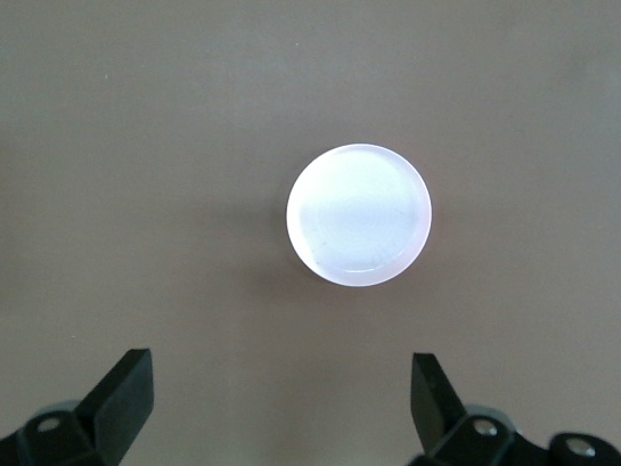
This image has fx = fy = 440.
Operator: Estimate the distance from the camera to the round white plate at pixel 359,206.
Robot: Looks like 0.57m.
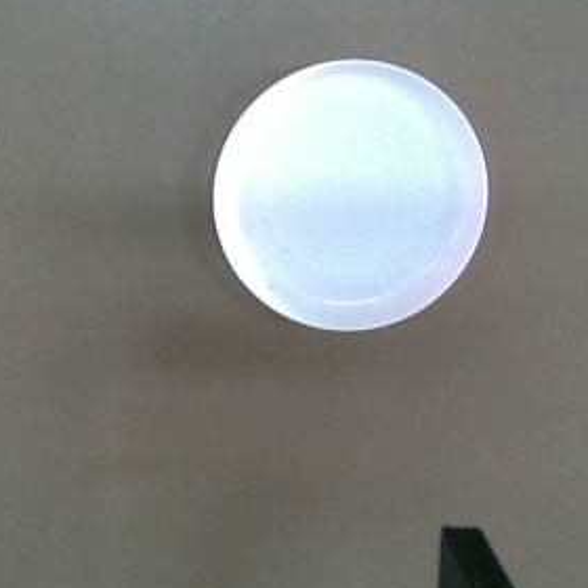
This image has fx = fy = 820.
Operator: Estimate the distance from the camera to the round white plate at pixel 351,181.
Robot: Looks like 0.56m.
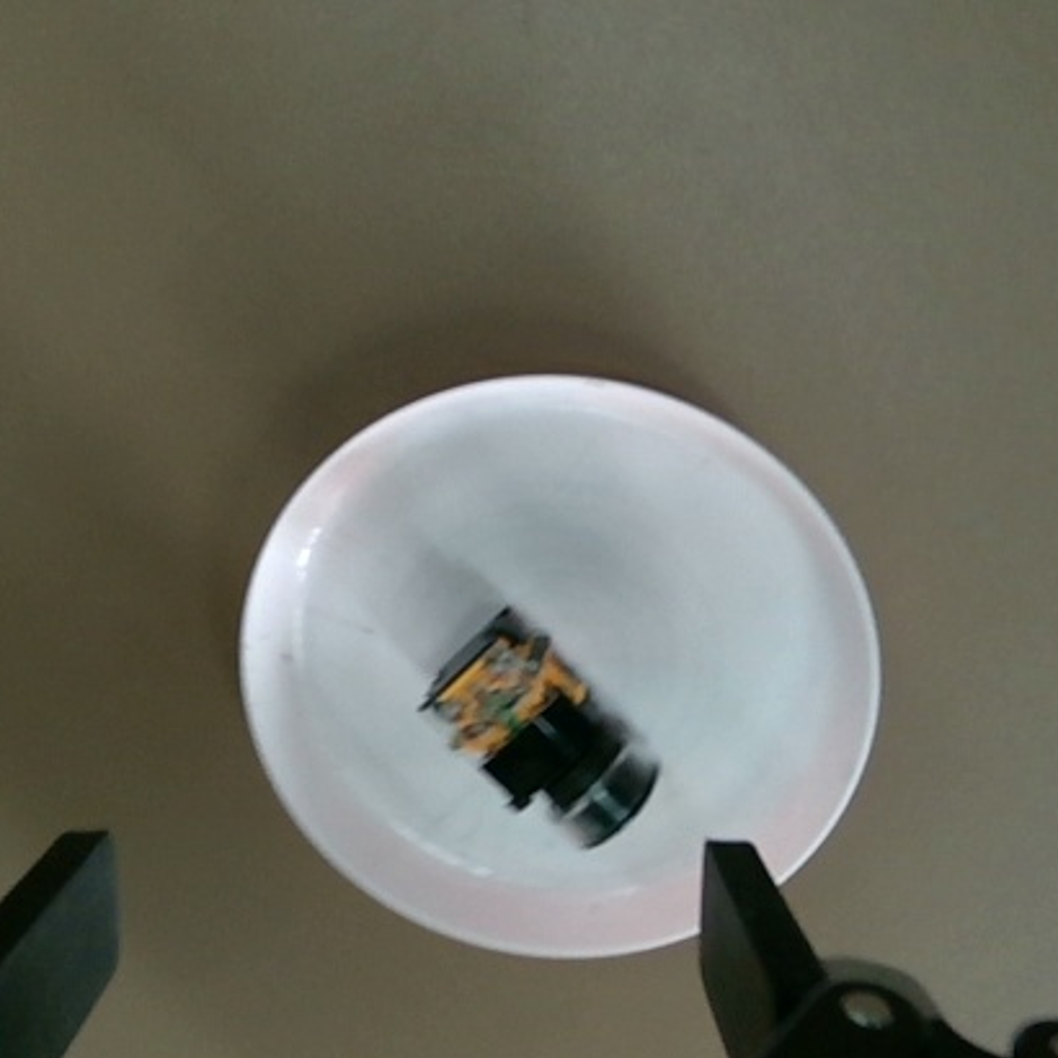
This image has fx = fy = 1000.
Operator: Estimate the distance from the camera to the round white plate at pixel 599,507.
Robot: Looks like 0.28m.
